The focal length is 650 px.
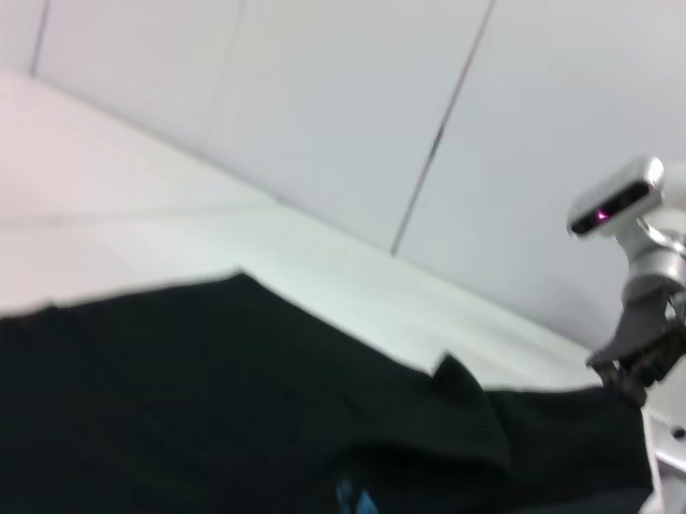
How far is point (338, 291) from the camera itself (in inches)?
29.53

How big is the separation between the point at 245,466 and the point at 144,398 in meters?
0.080

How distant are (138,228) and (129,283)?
0.152 meters

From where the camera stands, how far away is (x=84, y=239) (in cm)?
62.1

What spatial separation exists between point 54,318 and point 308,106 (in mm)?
663

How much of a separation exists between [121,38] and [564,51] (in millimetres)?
753

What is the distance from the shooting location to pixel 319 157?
1.043 meters

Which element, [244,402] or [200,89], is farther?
[200,89]

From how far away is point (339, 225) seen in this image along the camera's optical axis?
1041 millimetres

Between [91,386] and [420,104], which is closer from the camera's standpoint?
[91,386]

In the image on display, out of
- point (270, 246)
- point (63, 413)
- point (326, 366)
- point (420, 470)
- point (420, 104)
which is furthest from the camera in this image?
point (420, 104)

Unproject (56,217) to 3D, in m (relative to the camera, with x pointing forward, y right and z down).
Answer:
(0.645, -0.274, -0.043)

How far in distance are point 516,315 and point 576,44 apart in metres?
0.376

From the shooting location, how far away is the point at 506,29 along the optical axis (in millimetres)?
902

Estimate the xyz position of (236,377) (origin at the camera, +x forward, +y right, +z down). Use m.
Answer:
(0.474, -0.072, 0.085)

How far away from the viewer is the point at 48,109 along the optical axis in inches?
41.74

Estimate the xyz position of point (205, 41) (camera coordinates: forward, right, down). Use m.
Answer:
(1.102, -0.219, -0.370)

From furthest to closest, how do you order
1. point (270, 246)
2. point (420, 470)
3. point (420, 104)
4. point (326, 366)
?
point (420, 104)
point (270, 246)
point (326, 366)
point (420, 470)

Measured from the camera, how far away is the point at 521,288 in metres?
0.940

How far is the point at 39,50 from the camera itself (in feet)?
4.069

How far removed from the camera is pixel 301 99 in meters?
1.043

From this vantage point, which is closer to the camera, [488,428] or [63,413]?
[63,413]

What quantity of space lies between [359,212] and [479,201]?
0.618ft
